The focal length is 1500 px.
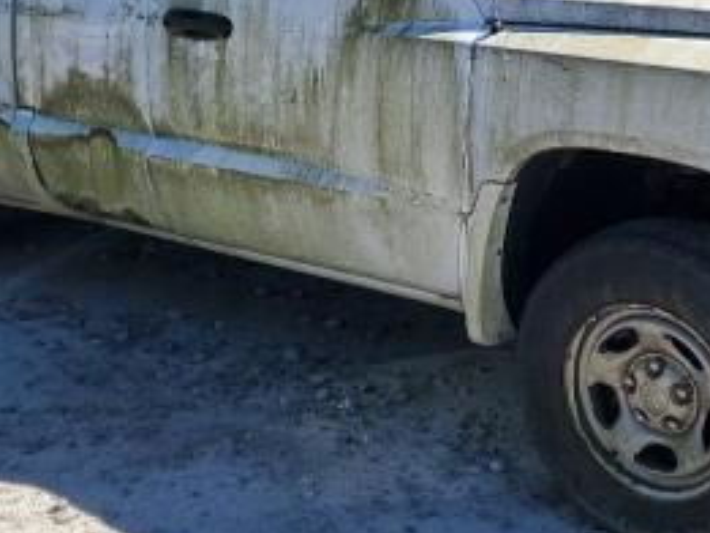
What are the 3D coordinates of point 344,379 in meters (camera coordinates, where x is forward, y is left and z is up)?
(4.93, 0.03, -0.36)

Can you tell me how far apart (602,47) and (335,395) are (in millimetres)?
1663

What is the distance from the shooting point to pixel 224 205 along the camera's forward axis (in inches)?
183

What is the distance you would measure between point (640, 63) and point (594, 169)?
55 cm

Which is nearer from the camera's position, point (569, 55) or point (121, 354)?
point (569, 55)

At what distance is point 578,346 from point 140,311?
2.31 meters

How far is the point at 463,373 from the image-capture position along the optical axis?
4.92 metres

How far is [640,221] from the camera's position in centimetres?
367

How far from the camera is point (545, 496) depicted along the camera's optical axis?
411cm

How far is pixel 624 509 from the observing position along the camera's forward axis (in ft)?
12.4

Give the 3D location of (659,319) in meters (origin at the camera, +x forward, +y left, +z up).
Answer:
(3.59, -0.73, -0.13)

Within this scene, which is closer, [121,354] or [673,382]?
[673,382]

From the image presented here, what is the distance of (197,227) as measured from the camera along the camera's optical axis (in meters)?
4.81

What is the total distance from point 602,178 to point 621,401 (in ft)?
2.07

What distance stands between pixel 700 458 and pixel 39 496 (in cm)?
181

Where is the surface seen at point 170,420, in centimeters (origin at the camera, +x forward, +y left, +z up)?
(470, 56, -46)

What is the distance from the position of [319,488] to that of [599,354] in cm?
93

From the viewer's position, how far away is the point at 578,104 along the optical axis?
11.9 feet

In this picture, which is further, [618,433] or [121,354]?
[121,354]

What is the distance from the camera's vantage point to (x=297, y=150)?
4363 mm

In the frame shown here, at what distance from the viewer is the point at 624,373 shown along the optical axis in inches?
147
